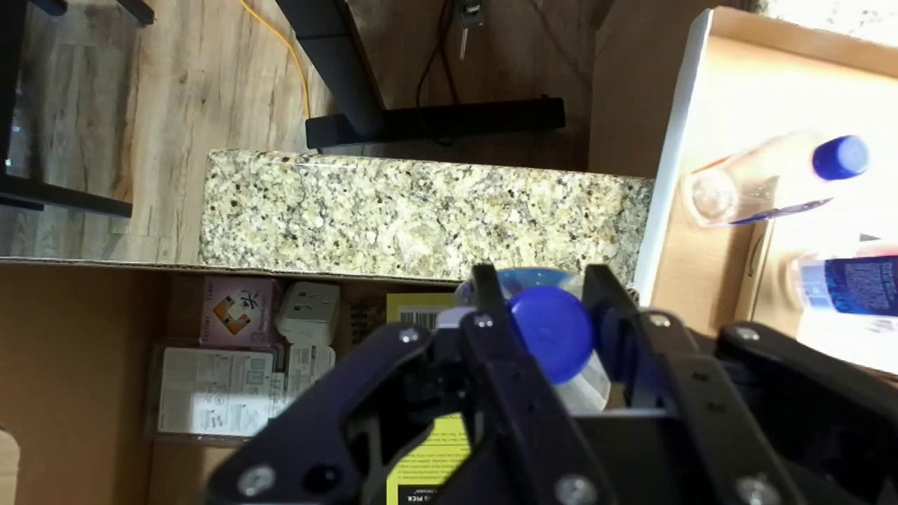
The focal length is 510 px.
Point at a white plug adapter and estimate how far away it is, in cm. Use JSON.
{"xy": [310, 304], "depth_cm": 47.9}
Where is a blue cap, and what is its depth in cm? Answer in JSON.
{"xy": [550, 314], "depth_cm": 16.2}
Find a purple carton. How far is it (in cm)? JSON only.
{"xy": [241, 300], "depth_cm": 46.1}
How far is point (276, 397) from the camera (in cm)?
48.9
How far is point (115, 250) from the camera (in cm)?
136.3
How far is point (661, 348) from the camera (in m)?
0.116
